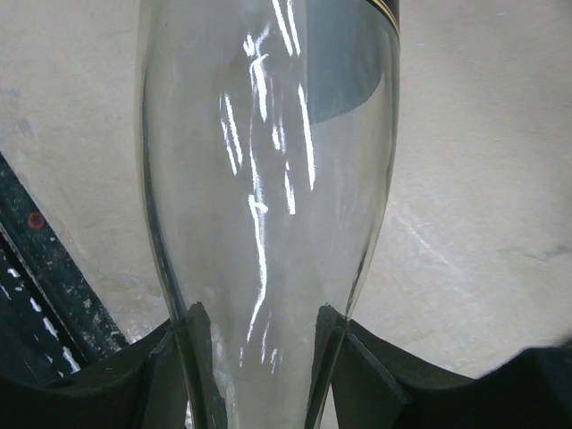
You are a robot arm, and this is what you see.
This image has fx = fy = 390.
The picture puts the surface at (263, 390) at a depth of 0.185m.
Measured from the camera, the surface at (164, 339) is 0.099m away.
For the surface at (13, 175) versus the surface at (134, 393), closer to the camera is the surface at (134, 393).
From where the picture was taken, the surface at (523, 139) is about 0.244m away.
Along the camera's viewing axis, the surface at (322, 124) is 0.221m out.
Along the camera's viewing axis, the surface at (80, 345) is 0.199m out.
